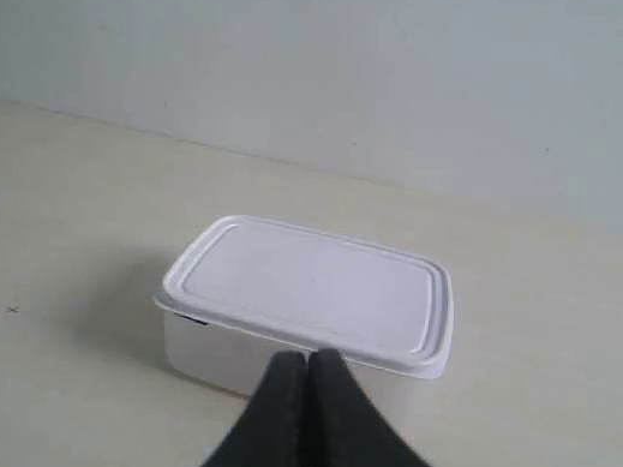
Q1. At what distance from the camera does the spot at pixel (511,375) appear?
A1. Roughly 17.5 inches.

Q2. What depth would a depth sensor at the camera report for the white container located at (311,295)?
A2. Roughly 14.9 inches.

Q3. What distance separates the spot at pixel (543,210) from the white container located at (311,295)?
A3. Roughly 16.2 inches.

Q4. Which is nearest the camera out of the spot at pixel (543,210) and the spot at pixel (216,438)?
A4. The spot at pixel (216,438).

Q5. Find the distance between the spot at pixel (59,397) and the camera.
A5. Roughly 14.3 inches.

Q6. What distance is there between the spot at pixel (216,438) and the spot at pixel (59,397)?
A6. Roughly 4.0 inches.

Q7. Range to the spot at pixel (405,460)?
A7. Roughly 3.1 inches.

Q8. Give me the range from the camera to the spot at pixel (348,210).
A8. Roughly 25.6 inches.

